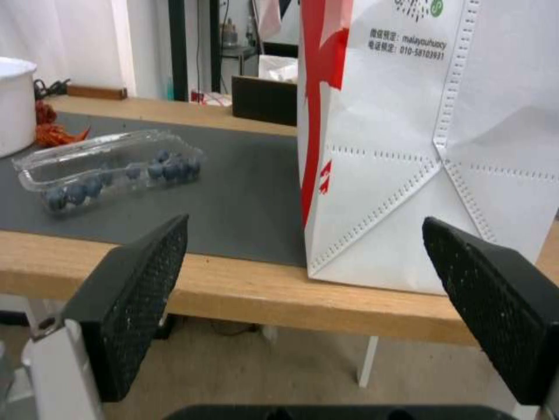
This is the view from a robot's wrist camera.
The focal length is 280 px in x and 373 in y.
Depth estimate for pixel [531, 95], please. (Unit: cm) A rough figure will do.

~20 centimetres

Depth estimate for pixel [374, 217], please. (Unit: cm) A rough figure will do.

~23 centimetres

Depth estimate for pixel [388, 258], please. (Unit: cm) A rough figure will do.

~24 centimetres

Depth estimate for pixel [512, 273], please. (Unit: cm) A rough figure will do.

~8 centimetres

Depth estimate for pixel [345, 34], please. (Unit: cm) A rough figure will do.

~19 centimetres

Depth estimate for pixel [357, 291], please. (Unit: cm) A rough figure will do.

~25 centimetres

